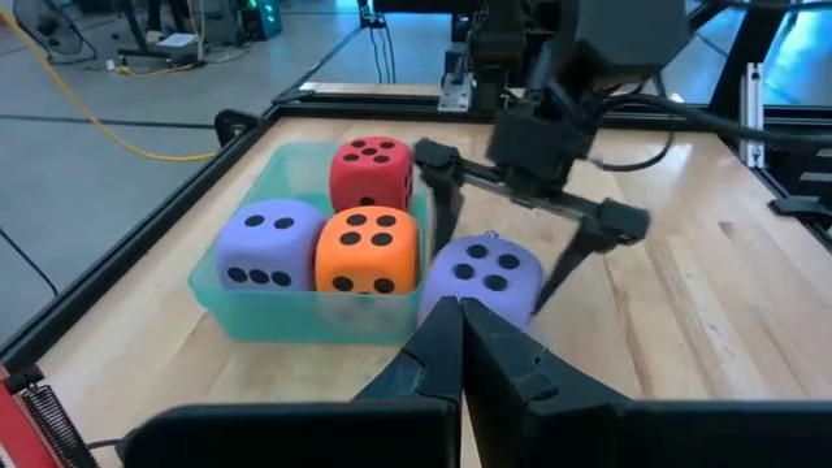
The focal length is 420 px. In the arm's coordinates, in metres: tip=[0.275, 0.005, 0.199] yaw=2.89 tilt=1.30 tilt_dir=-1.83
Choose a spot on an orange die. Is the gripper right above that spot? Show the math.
Orange die: pixel (371, 247)
Spot straight below the gripper: below the image
Offset right in the image ~ -0.047 m
Offset up in the image ~ 0.179 m
Image right, in the arm's axes = (cos(yaw), sin(yaw)) = (cos(2.89), sin(2.89)) = (-0.969, 0.249)
Image up, in the arm's axes = (-sin(yaw), cos(yaw)) = (-0.249, -0.969)
Move = offset right * image right + offset up * image up = -0.047 * (-0.969, 0.249) + 0.179 * (-0.249, -0.969) = (0.001, -0.185) m
Goal = tip + move = (0.275, 0.005) + (0.001, -0.185) = (0.276, -0.180) m
Distance to move = sqrt(0.001**2 + (-0.185)**2) = 0.185 m
Lined up (within 0.02 m)? 0.185 >= 0.02, so no
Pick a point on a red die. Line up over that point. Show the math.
Red die: pixel (371, 170)
Spot straight below the gripper: below the image
Offset right in the image ~ -0.059 m
Offset up in the image ~ 0.302 m
Image right, in the arm's axes = (cos(yaw), sin(yaw)) = (cos(2.89), sin(2.89)) = (-0.969, 0.249)
Image up, in the arm's axes = (-sin(yaw), cos(yaw)) = (-0.249, -0.969)
Move = offset right * image right + offset up * image up = -0.059 * (-0.969, 0.249) + 0.302 * (-0.249, -0.969) = (-0.018, -0.307) m
Goal = tip + move = (0.275, 0.005) + (-0.018, -0.307) = (0.257, -0.302) m
Distance to move = sqrt((-0.018)**2 + (-0.307)**2) = 0.308 m
Already lined up (within 0.02 m)? 0.308 >= 0.02, so no
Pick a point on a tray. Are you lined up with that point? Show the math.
Tray: pixel (228, 306)
Spot straight below the gripper: below the image
Offset right in the image ~ -0.164 m
Offset up in the image ~ 0.163 m
Image right, in the arm's axes = (cos(yaw), sin(yaw)) = (cos(2.89), sin(2.89)) = (-0.969, 0.249)
Image up, in the arm's axes = (-sin(yaw), cos(yaw)) = (-0.249, -0.969)
Move = offset right * image right + offset up * image up = -0.164 * (-0.969, 0.249) + 0.163 * (-0.249, -0.969) = (0.118, -0.199) m
Goal = tip + move = (0.275, 0.005) + (0.118, -0.199) = (0.393, -0.194) m
Distance to move = sqrt(0.118**2 + (-0.199)**2) = 0.231 m
Lined up (within 0.02 m)? 0.231 >= 0.02, so no
